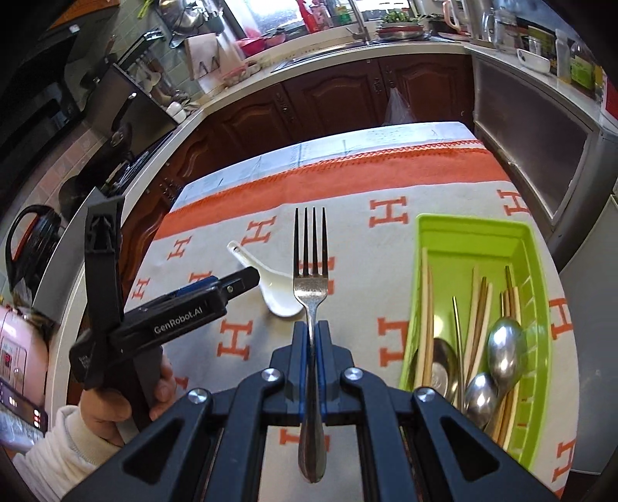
What distance is the surface at (x=401, y=145) from the camera at?
Options: 32.9 cm | 18.4 cm
32.9 cm
How far is it from the surface at (x=111, y=211) over to the surface at (x=190, y=341)?
Options: 20.0 cm | 42.2 cm | 61.4 cm | 29.1 cm
20.0 cm
what is distance of the surface at (x=111, y=211) to the camera
Options: 6.3 cm | 11.1 cm
11.1 cm
For the log: distance between the surface at (x=150, y=120) and the surface at (x=173, y=132)?
Options: 14.8 cm | 9.5 cm
14.8 cm
Work out how far the surface at (x=190, y=341) is from the camera's viewpoint.
Options: 44.6 cm | 76.7 cm | 26.0 cm
26.0 cm
